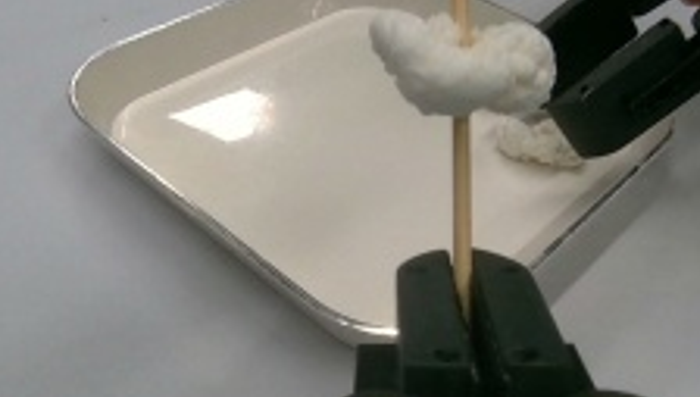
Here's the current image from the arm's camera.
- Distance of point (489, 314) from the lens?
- 84 millimetres
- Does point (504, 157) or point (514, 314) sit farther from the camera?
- point (504, 157)
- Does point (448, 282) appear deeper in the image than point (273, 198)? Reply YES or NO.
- NO
